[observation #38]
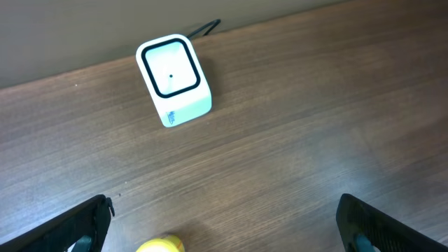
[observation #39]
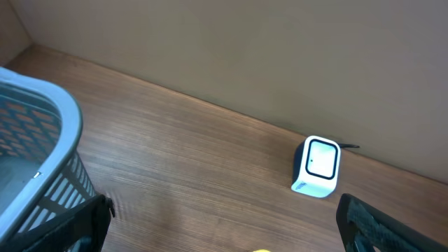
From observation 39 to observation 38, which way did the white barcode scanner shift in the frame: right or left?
left
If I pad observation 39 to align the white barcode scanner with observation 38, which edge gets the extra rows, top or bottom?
bottom
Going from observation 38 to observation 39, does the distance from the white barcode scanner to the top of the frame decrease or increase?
increase
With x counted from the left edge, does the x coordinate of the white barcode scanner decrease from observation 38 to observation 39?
no
